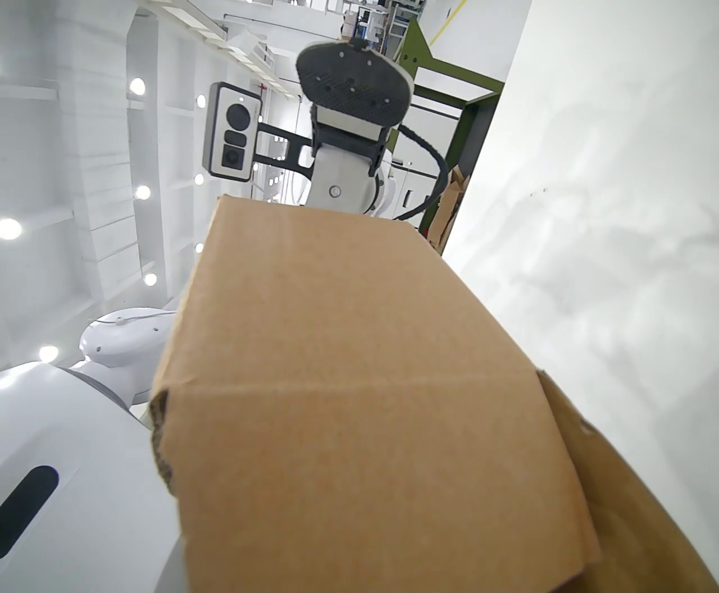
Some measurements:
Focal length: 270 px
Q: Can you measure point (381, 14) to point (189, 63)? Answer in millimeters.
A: Straight line: 2953 mm.
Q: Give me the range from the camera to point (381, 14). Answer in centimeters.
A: The camera is 357.8 cm from point (381, 14).
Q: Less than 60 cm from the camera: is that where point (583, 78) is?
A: Yes.
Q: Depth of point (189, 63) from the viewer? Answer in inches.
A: That's 152.0 in.
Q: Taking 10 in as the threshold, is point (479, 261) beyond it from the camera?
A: Yes.
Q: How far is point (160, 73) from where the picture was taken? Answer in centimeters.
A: About 346.2 cm.
